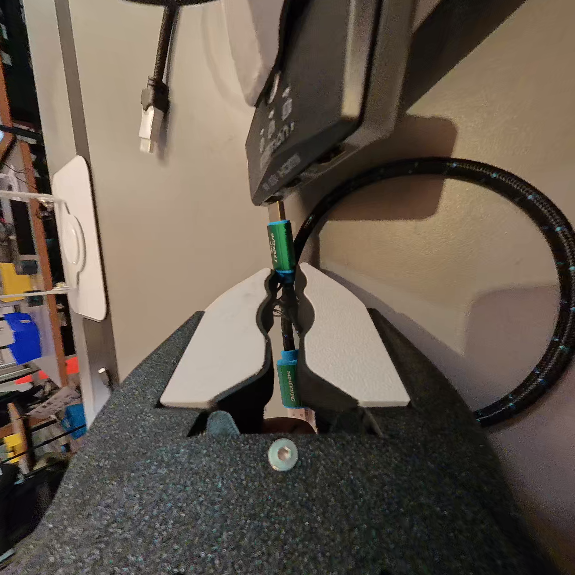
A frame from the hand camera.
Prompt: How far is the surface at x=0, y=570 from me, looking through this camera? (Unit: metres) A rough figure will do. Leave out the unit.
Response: 2.63

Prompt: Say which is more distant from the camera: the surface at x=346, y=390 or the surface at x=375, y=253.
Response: surface at x=375, y=253

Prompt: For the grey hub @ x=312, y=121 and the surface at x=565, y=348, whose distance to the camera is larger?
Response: surface at x=565, y=348

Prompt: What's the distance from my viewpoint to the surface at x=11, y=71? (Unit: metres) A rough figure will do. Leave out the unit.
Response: 1.12

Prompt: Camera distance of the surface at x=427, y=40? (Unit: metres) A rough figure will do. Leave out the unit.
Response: 0.10

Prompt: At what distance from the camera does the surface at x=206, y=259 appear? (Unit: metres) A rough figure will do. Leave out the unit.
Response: 0.21

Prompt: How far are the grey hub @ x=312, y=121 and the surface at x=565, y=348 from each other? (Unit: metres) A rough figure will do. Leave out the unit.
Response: 0.12

